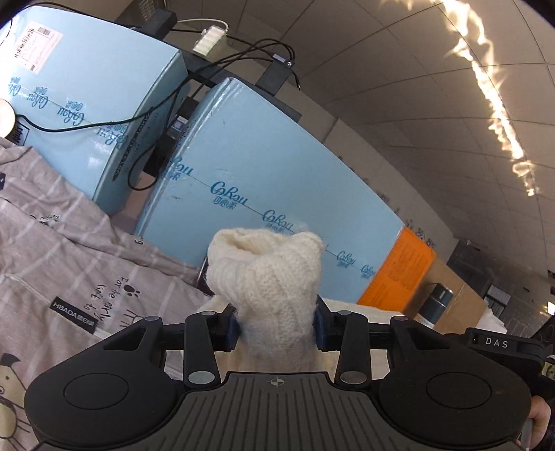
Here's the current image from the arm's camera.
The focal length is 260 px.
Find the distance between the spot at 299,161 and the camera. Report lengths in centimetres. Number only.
36.6
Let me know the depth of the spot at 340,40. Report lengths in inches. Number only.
79.0
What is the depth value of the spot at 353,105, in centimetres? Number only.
325.8
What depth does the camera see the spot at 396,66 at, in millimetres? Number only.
1922
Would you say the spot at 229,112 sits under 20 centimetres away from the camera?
no
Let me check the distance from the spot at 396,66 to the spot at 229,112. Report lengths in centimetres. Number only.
253.9
